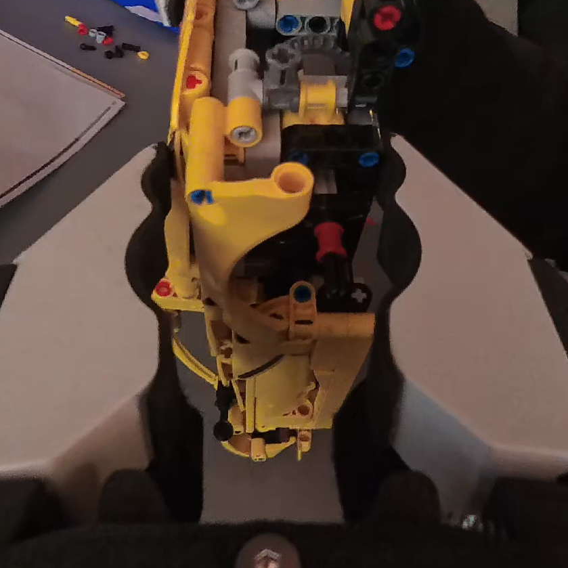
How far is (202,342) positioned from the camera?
33.6cm

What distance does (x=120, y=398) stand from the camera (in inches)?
2.84

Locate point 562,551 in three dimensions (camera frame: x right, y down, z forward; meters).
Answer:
(0.028, 0.025, 0.060)

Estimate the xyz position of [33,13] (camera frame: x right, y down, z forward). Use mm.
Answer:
(-223, -243, 444)

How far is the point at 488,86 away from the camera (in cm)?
33.2

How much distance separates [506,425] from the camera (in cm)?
7.1

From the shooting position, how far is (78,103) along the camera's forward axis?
40.4cm

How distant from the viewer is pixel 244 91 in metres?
0.11

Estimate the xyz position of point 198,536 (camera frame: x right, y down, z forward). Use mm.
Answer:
(-8, 23, 57)

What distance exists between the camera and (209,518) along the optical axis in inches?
11.57

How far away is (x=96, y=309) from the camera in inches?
3.29

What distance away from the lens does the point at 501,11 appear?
3.185 feet
